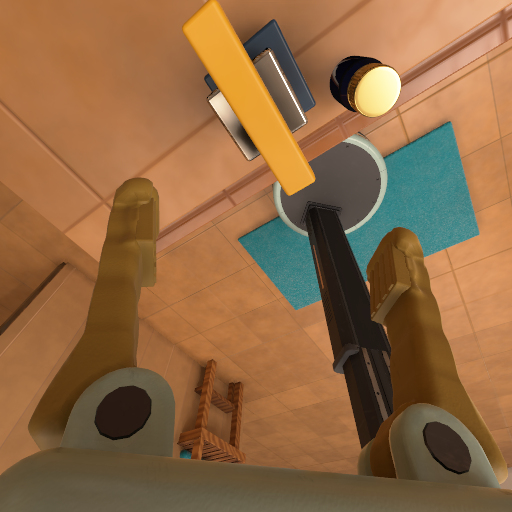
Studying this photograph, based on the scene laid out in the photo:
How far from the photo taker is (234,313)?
1781mm

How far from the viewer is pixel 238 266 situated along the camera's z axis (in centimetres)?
156.0

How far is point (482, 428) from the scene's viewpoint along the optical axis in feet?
0.217

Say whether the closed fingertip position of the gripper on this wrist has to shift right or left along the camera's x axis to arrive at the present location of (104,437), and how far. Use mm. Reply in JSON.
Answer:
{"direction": "left", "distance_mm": 33}

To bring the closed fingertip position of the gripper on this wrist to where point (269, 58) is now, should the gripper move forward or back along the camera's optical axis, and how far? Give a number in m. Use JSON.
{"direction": "back", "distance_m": 0.019}

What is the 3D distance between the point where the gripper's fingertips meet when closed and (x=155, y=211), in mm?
52

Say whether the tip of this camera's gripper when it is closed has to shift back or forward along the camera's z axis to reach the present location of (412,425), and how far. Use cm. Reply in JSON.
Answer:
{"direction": "back", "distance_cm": 7.4}

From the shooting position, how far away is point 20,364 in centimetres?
119.6

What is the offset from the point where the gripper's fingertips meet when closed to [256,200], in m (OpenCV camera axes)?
(-0.005, -0.243, 1.192)

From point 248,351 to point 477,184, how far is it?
5.237 feet

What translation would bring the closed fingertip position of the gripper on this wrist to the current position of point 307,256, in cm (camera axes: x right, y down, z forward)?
(25.7, 1.5, 134.2)

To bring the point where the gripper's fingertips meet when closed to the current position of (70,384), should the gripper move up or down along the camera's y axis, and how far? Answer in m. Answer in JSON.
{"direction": "down", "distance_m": 0.037}

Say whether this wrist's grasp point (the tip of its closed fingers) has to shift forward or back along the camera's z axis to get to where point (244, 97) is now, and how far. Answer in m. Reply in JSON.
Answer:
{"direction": "back", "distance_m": 0.018}

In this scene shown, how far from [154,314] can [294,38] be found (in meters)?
1.805

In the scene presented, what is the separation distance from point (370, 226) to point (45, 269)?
175.8 cm

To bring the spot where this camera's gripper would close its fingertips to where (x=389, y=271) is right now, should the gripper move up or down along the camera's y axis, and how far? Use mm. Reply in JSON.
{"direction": "down", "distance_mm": 18}

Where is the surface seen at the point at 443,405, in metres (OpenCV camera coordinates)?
(0.045, 0.036, 0.069)

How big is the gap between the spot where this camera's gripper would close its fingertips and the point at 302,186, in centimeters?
2.7

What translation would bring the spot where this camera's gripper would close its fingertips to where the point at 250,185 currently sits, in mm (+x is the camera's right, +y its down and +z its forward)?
(-14, -73, 213)

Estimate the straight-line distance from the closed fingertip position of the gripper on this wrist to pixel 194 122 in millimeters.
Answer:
178
